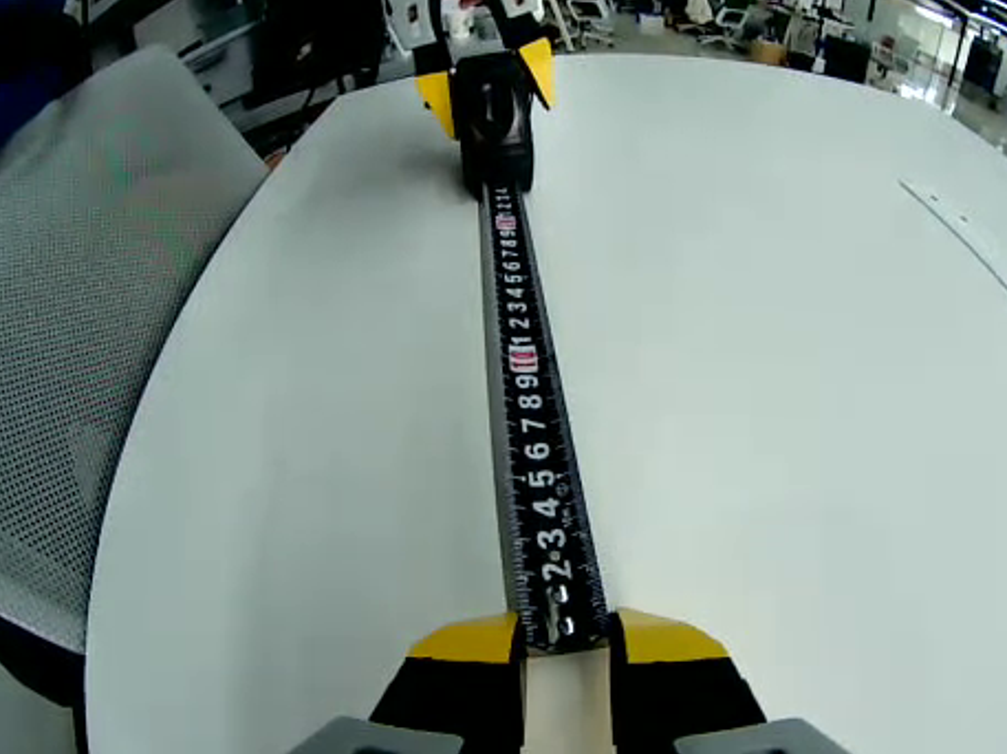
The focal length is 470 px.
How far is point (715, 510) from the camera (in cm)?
14.5
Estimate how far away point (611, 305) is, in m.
0.206
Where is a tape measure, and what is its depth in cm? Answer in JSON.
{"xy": [549, 550], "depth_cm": 12.2}
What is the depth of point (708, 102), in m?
0.401
